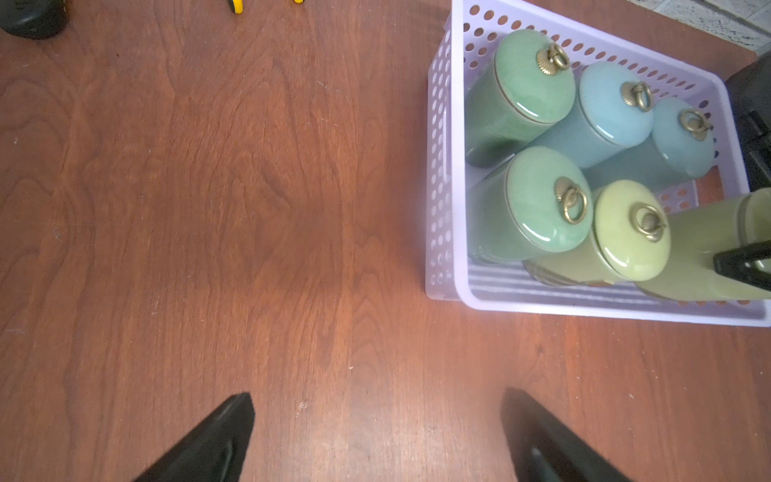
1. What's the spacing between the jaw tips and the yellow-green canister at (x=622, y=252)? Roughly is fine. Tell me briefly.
About 23cm from the yellow-green canister at (x=622, y=252).
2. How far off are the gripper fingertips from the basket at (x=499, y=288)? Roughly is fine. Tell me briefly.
Roughly 22cm.
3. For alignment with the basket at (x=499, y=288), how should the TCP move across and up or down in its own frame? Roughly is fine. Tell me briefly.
It's 12cm right and 7cm down in the gripper's frame.
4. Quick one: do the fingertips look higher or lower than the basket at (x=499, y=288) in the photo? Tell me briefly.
In the photo, the fingertips appear lower than the basket at (x=499, y=288).
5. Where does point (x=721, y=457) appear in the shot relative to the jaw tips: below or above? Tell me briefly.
Point (x=721, y=457) appears below the jaw tips in the shot.
